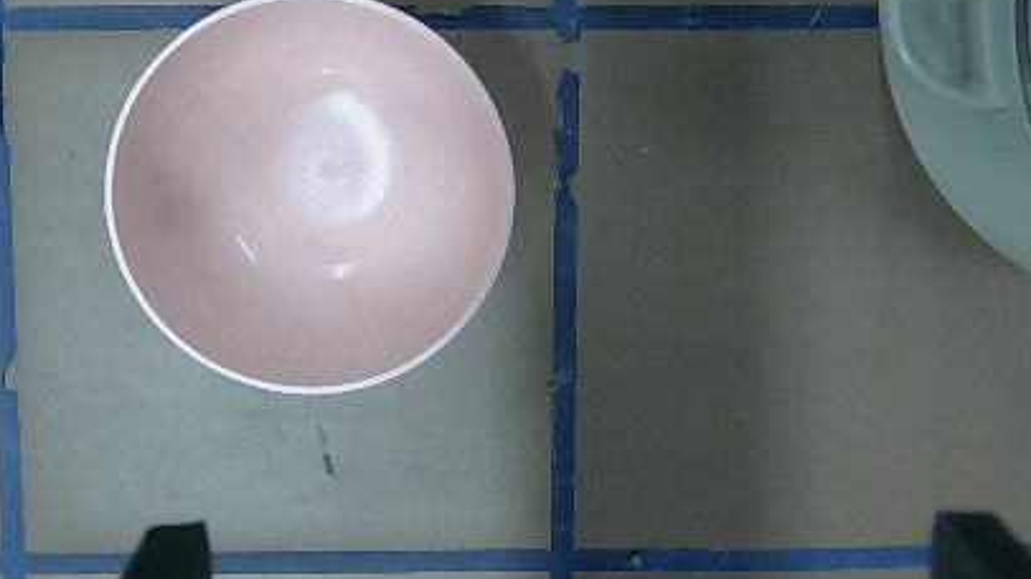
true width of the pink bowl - 15 centimetres
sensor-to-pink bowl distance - 49 centimetres
